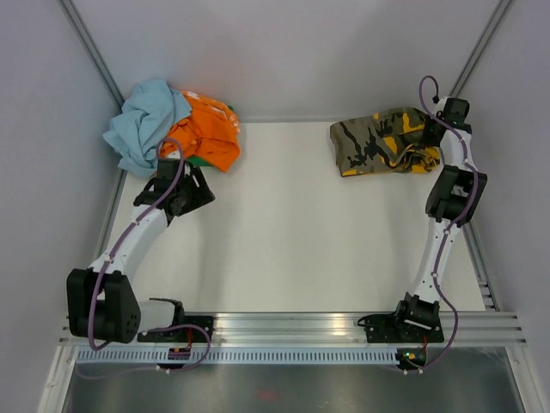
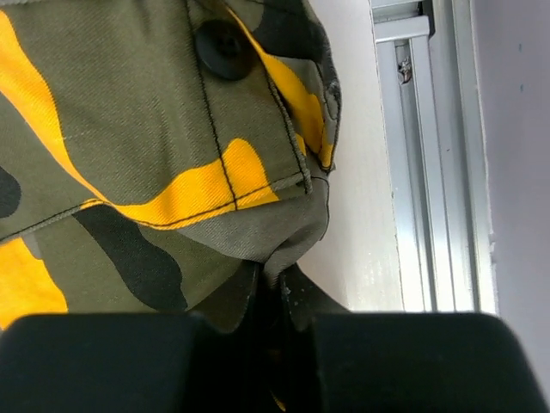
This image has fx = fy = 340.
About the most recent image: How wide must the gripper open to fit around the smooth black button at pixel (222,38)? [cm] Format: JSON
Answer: {"value_cm": 1.7}
